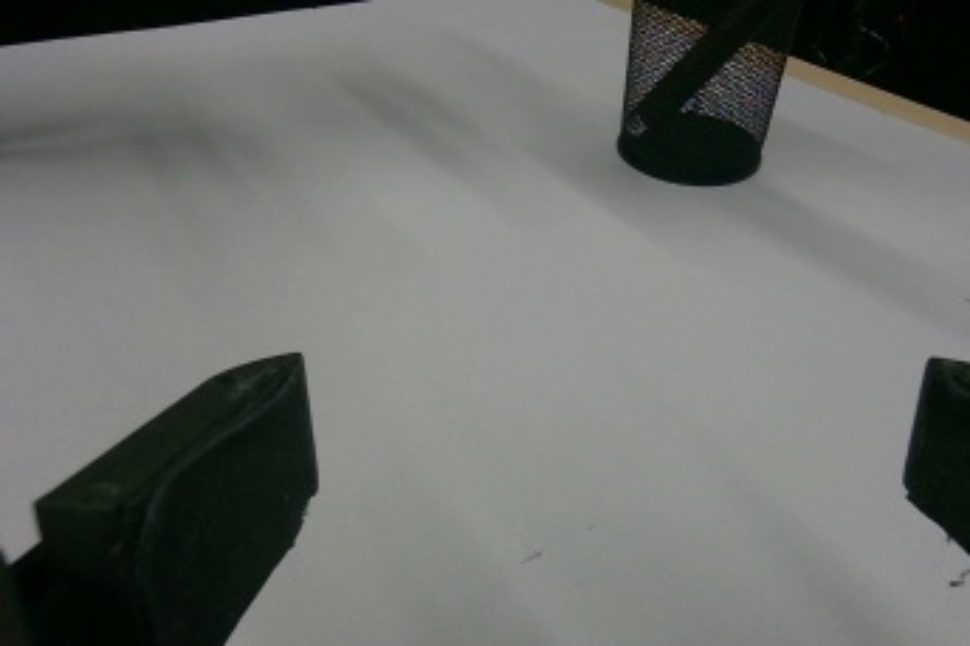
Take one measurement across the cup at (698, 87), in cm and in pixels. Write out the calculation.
Actual size ≈ 7.6 cm
Opposite edges: (627, 80), (776, 96)
Size in pixels = sqrt((776 - 627)^2 + (96 - 80)^2) = 150 px
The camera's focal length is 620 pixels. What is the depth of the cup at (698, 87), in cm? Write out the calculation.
Distance from the camera = focal length * actual size / size in pixels = 620 * 7.6 / 150 = 31.4 cm
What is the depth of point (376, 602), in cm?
16.0
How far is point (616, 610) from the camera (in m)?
0.16
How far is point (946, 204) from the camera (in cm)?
32.2
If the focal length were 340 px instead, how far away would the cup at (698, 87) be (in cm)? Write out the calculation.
Distance from the camera = focal length * actual size / size in pixels = 340 * 7.6 / 150 = 17.2 cm
